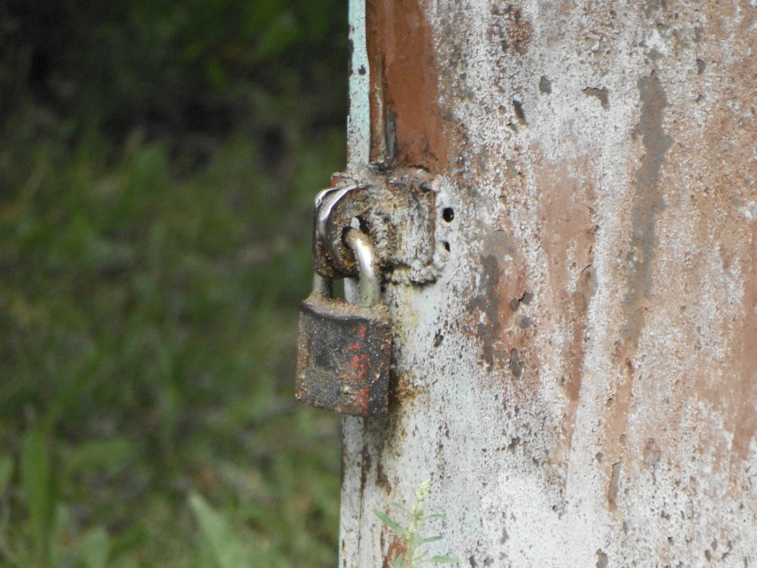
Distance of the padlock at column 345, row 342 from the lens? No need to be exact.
About 52 cm
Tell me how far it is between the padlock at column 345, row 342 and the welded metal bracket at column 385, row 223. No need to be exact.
About 5 cm
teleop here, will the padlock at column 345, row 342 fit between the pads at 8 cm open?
Yes
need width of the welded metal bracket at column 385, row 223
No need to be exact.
About 5 cm
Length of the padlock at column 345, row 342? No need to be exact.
About 8 cm
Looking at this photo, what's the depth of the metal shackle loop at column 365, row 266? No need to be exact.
About 52 cm
